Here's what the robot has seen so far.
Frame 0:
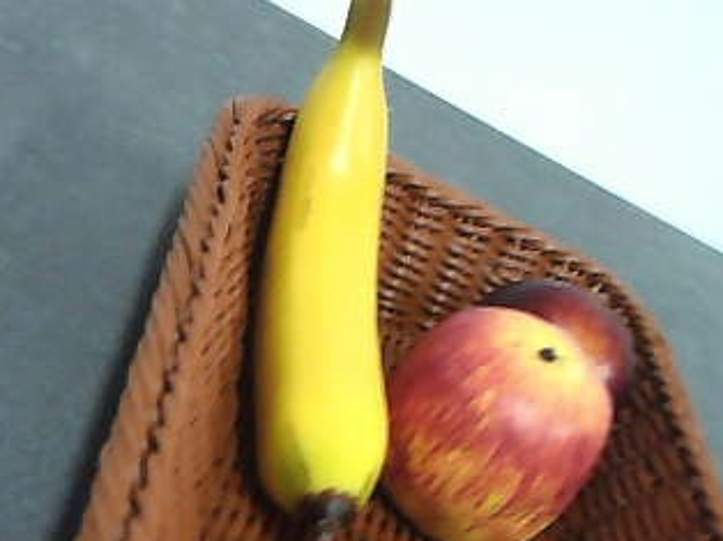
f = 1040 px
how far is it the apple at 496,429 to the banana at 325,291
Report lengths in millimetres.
69 mm

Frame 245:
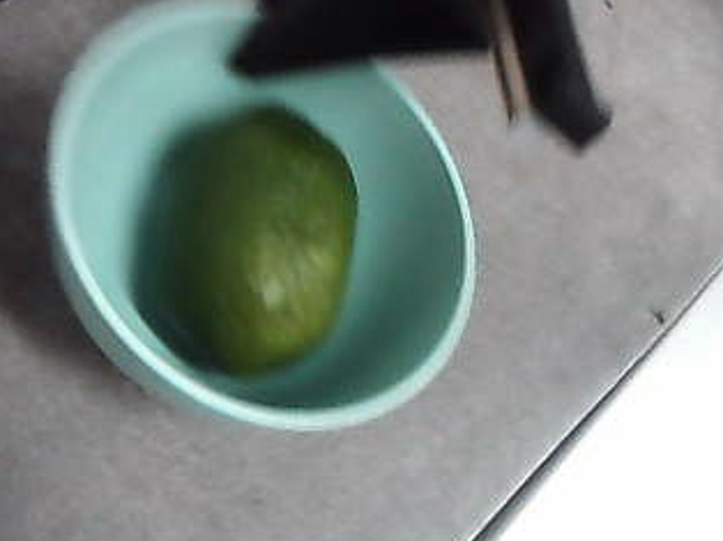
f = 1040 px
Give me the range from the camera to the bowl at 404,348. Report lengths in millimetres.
319 mm

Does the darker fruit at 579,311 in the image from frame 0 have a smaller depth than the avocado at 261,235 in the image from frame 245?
no

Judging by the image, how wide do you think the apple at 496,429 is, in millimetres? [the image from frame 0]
76 mm

